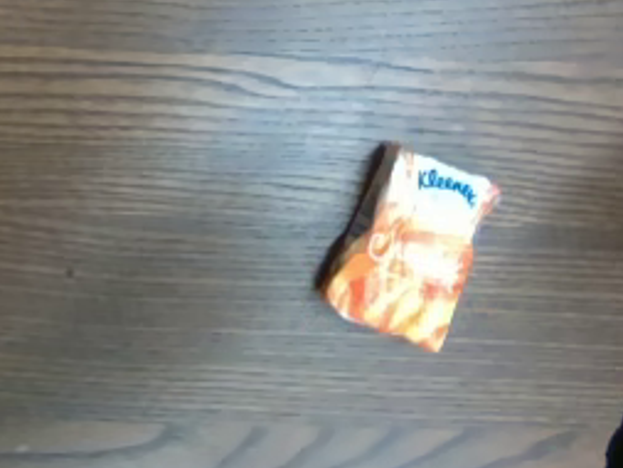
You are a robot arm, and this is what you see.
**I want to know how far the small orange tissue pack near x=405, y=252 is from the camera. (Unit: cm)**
approx. 32.3 cm

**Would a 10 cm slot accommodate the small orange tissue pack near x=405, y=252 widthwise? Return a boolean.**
true

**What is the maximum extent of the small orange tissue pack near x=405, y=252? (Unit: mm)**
approx. 72 mm

